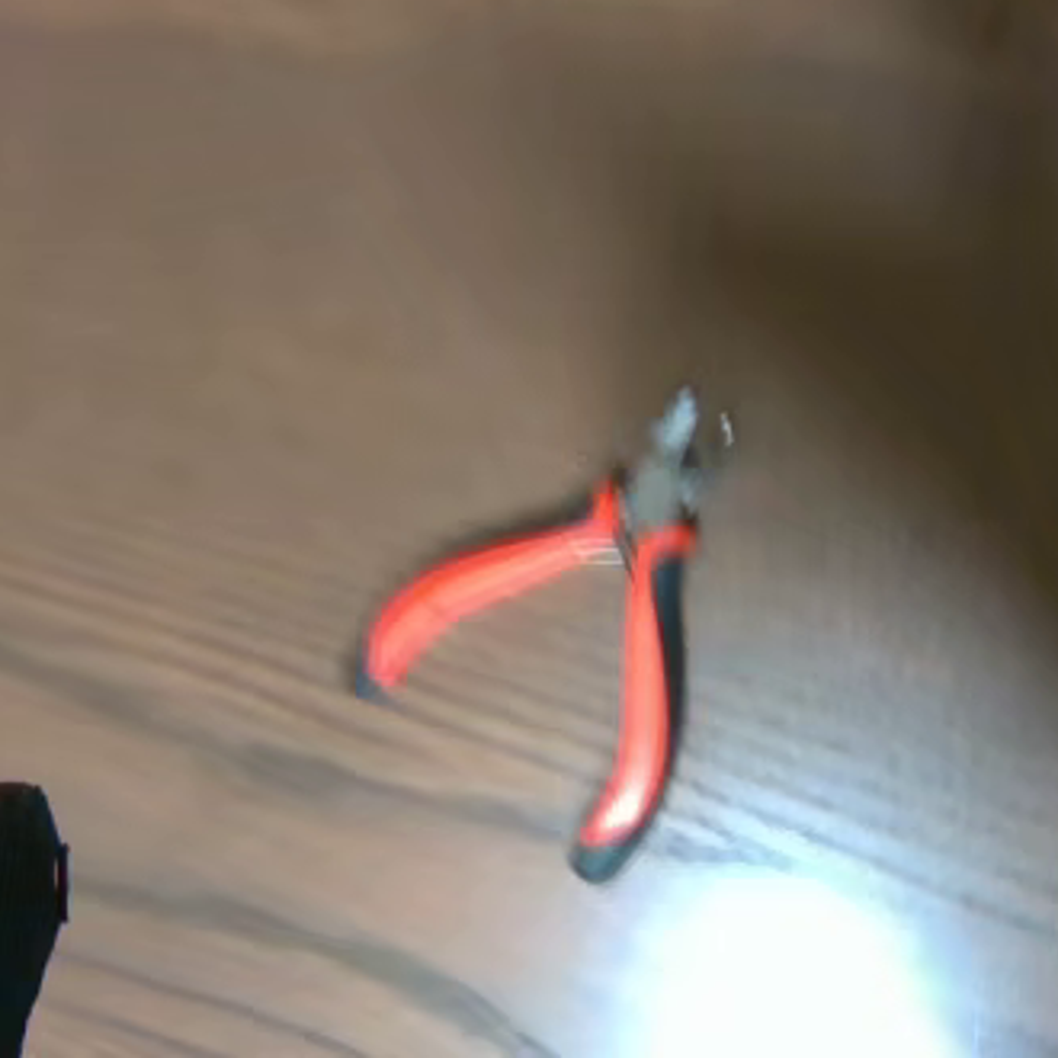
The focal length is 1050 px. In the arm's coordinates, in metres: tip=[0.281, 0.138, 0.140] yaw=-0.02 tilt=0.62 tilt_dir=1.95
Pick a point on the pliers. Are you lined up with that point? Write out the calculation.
Pliers: pixel (629, 527)
Going straight down, the gripper lands at: (741, 702)
Error right in the image ~ -0.025 m
Error up in the image ~ 0.041 m
Image right, in the arm's axes = (cos(yaw), sin(yaw)) = (cos(-0.02), sin(-0.02)) = (1.000, -0.020)
Image up, in the arm's axes = (-sin(yaw), cos(yaw)) = (0.020, 1.000)
Move = error right * image right + error up * image up = -0.025 * (1.000, -0.020) + 0.041 * (0.020, 1.000) = (-0.024, 0.042) m
New position = tip + move = (0.281, 0.138) + (-0.024, 0.042) = (0.257, 0.180) m
Length of the move = sqrt((-0.024)**2 + 0.042**2) = 0.048 m
Lined up (within 0.02 m)? 0.048 >= 0.02, so no
